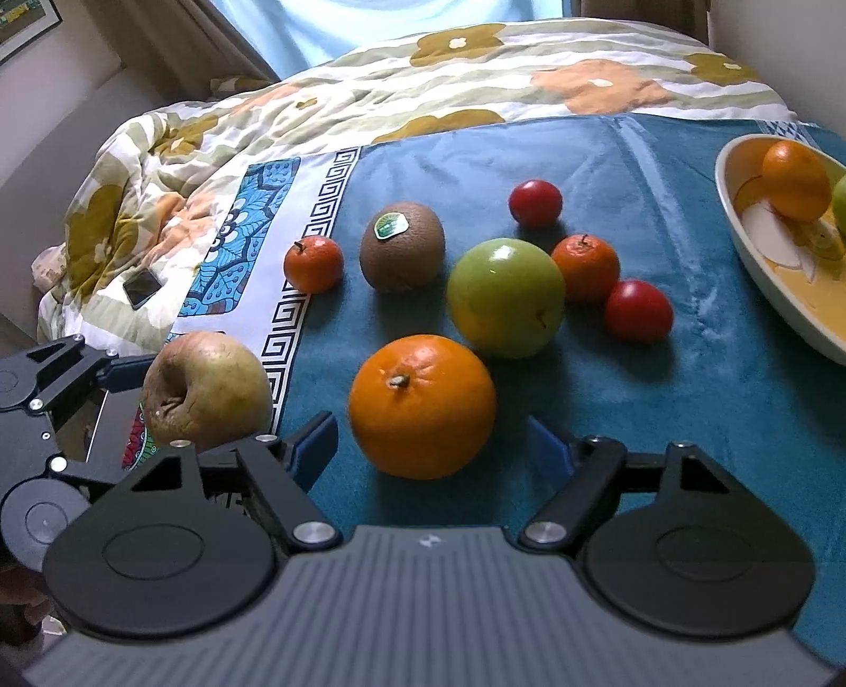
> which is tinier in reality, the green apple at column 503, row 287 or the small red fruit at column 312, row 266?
the small red fruit
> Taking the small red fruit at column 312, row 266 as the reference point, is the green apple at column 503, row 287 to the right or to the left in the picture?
right
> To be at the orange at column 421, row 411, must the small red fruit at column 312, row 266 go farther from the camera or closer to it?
closer
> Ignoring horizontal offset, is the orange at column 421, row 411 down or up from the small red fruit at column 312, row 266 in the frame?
down
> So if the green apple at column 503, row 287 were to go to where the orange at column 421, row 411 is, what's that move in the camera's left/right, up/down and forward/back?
3 centimeters to the left; 4 centimeters down; 3 centimeters back
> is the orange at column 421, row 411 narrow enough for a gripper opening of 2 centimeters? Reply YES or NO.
NO
